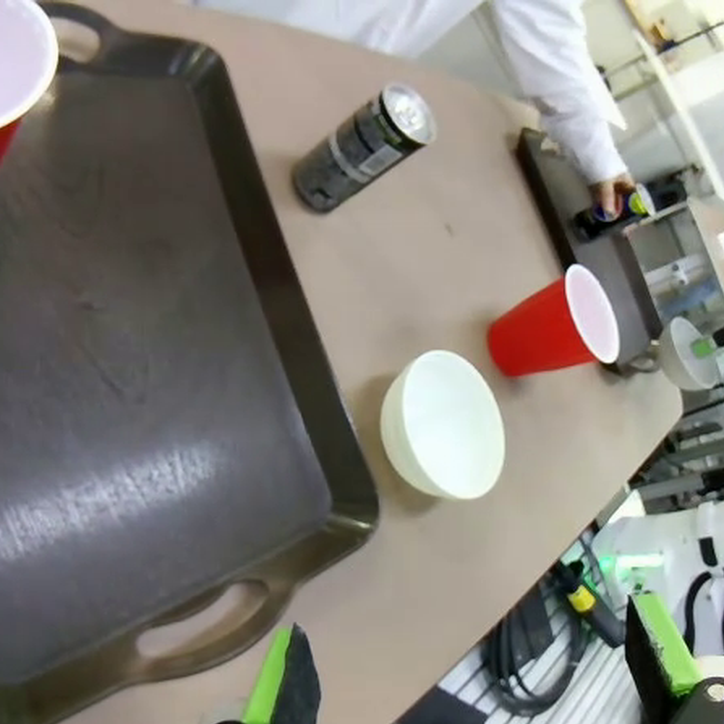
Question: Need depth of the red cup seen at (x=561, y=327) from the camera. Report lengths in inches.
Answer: 20.6

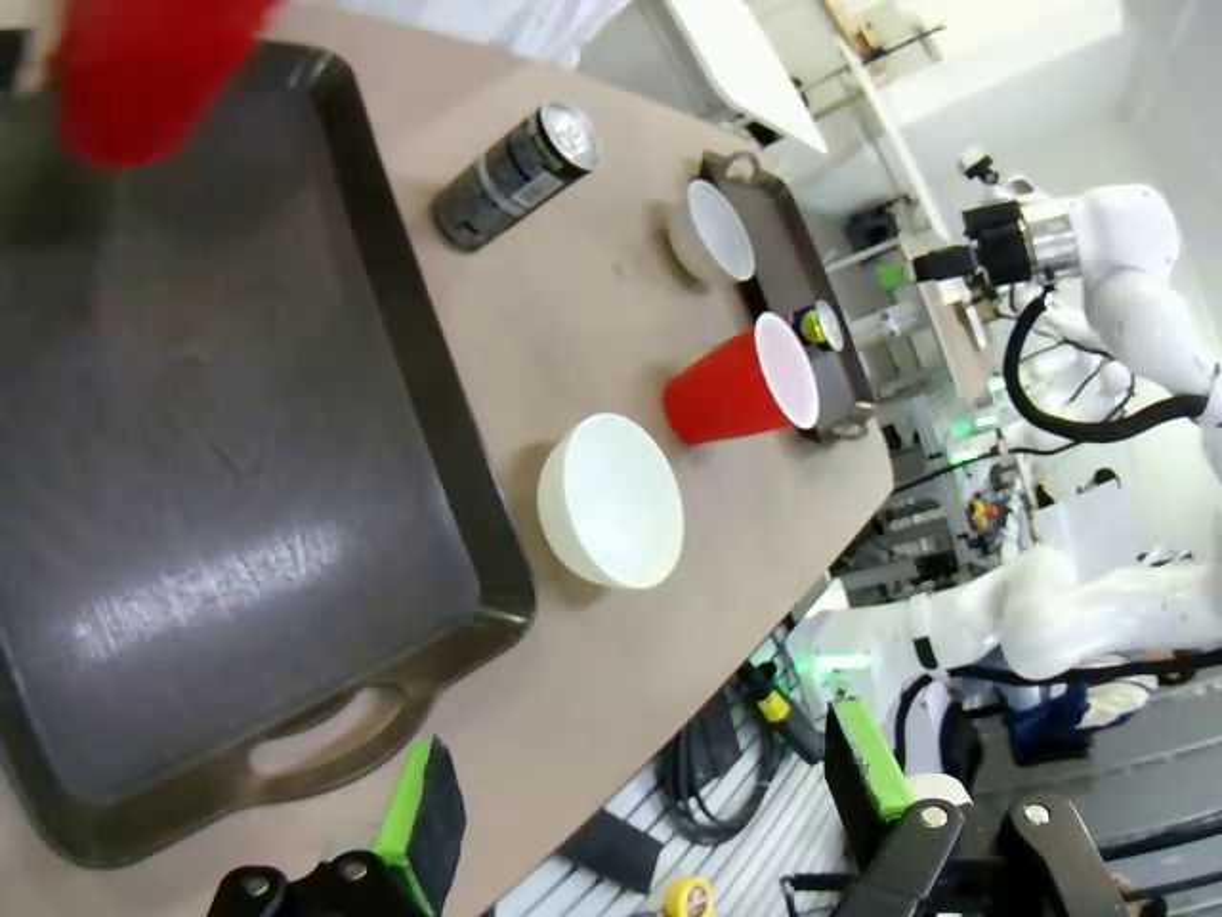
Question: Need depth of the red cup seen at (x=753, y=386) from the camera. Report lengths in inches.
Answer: 20.5

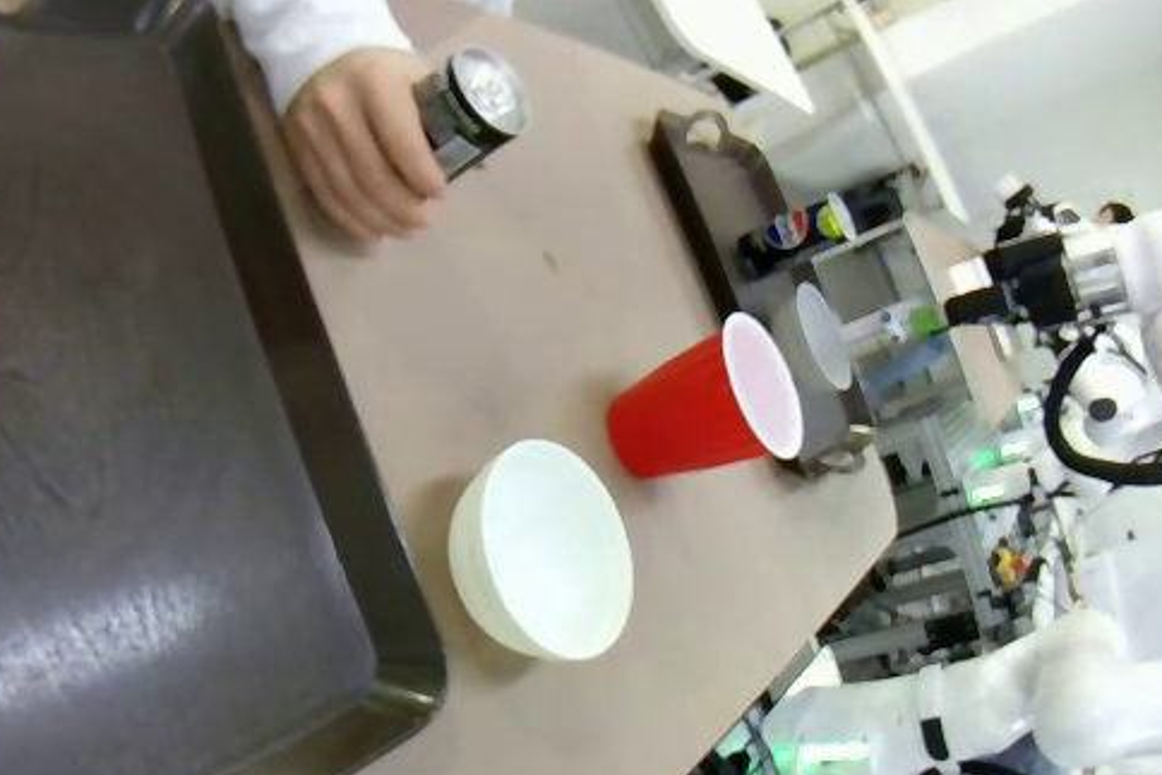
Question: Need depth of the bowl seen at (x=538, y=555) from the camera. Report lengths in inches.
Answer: 16.9

